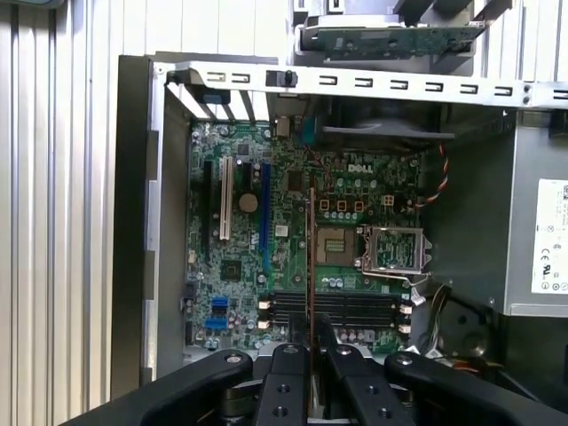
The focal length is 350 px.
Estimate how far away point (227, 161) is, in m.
0.368
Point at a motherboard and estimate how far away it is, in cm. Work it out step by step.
Position in the image: (253, 173)
Edge pixels: (187, 232), (416, 244)
Size in pixels = √((416 - 187)² + (244 - 232)²) = 229 px
Real size ≈ 24.3 cm
Depth = focal length · real size / size in pixels = 350 · 24.3 / 229 = 37.1 cm
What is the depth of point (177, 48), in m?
0.377
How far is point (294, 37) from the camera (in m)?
0.373
